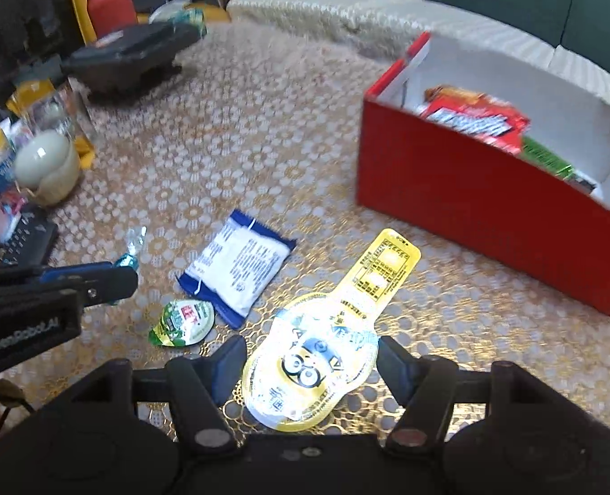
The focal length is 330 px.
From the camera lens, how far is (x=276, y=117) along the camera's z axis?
0.381 m

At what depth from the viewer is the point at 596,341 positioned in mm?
194

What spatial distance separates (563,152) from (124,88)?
24.90 inches

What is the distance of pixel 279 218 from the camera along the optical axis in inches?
11.25

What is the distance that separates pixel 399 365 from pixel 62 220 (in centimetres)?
38.1

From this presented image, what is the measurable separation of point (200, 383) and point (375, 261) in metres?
0.100

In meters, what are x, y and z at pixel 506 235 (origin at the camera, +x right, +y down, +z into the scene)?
(0.150, -0.011, 0.218)

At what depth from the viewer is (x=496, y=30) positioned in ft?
2.768

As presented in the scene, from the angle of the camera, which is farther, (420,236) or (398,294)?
(420,236)

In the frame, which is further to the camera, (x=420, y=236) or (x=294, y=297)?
(x=420, y=236)

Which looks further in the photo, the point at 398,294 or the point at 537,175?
the point at 398,294

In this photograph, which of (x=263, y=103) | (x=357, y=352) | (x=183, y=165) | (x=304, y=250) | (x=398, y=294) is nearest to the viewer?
(x=357, y=352)

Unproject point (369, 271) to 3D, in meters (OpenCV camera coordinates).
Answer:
(0.029, 0.011, 0.152)

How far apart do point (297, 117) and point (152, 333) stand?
28.7 centimetres

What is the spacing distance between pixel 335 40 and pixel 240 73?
2.367 feet

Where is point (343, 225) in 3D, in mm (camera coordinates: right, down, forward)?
(32, -18, 276)

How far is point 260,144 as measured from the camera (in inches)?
13.79

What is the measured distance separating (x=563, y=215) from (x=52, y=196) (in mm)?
479

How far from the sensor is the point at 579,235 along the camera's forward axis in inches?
6.78

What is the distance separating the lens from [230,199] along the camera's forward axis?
30.3 cm

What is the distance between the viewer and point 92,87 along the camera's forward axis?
0.438 meters

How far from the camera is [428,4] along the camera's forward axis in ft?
3.353

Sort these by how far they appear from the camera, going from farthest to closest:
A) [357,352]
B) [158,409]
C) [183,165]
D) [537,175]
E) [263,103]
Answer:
[263,103] → [183,165] → [158,409] → [537,175] → [357,352]
